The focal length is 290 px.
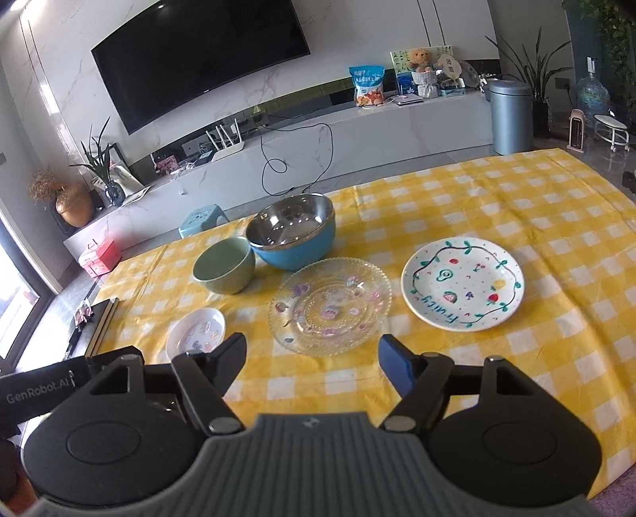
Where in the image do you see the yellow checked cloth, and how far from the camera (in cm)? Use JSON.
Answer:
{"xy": [517, 207], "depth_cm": 37.8}

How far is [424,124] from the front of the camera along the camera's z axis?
53.76 inches

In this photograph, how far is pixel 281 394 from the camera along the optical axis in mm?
284

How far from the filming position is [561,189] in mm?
371

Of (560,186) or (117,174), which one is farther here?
(117,174)

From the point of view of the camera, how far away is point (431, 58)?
49.90 inches

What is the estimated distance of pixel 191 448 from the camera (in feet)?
0.153

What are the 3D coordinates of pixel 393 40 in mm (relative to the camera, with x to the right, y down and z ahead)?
(450, -1269, 1264)

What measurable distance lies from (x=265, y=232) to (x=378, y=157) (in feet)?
4.139

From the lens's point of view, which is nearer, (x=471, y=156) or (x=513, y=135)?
(x=513, y=135)

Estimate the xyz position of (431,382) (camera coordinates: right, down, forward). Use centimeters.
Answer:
(3.3, 3.2, 7.4)

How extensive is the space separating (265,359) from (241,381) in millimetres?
38

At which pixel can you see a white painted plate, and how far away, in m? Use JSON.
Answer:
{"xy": [463, 283], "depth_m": 0.308}

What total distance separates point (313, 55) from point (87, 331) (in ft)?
5.351

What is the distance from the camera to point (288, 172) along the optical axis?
1541mm

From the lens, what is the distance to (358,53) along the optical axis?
4.352 ft

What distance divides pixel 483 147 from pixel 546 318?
155.2 centimetres

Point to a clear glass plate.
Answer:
[330,304]

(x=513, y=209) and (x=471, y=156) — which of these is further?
(x=471, y=156)

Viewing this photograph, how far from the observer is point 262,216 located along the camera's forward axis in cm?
43.5
